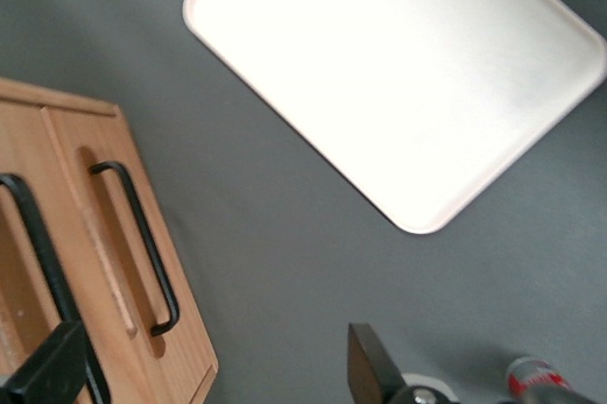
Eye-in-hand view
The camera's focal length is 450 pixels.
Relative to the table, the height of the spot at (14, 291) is 27.7 cm.
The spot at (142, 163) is 0.0 cm above the table.
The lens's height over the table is 51.6 cm.
